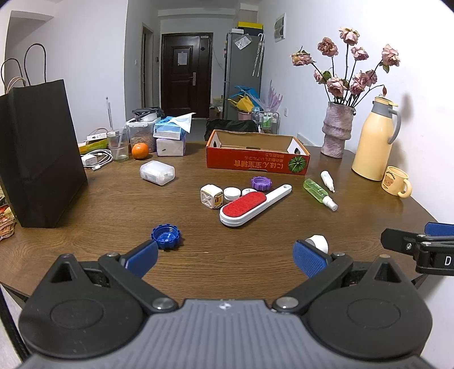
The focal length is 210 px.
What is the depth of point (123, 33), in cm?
202.0
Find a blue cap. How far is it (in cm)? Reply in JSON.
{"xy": [166, 235], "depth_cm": 38.9}
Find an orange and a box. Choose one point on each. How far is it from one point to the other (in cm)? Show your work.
Orange: pixel (139, 151), depth ≈ 70.0 cm
Box: pixel (229, 150), depth ≈ 63.8 cm
Offset across the image ≈ 31.6 cm
Depth offset = 70.0 - 63.8 = 6.2 cm
Distance = √(offset across the image² + depth offset²) = √(31.6² + 6.2²) = 32.2 cm
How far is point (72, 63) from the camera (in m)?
2.031
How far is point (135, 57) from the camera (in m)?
2.656
